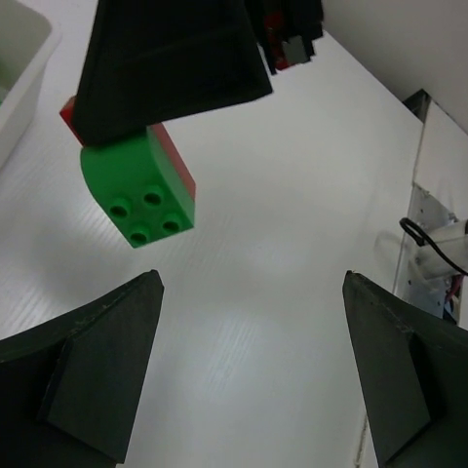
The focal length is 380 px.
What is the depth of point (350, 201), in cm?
49.0
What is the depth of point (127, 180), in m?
0.155
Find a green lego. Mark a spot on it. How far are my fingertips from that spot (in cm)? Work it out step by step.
Where the fingertips would meet: pixel (250, 282), depth ≈ 14.9 cm
Green lego: pixel (133, 180), depth ≈ 15.5 cm
Ahead = object depth - fingertip depth = 15.5 - 14.9 = 0.6 cm
Right of the fingertips ≈ -4.8 cm
Down from the fingertips ≈ -4.0 cm
Total distance = sqrt(ahead^2 + right^2 + down^2) = sqrt(0.6^2 + (-4.8)^2 + (-4.0)^2) = 6.3 cm
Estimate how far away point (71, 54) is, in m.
0.348
